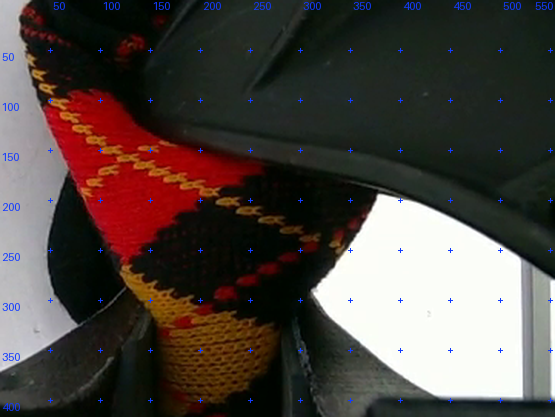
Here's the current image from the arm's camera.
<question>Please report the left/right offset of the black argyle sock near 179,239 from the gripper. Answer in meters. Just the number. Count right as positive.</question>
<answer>-0.006</answer>
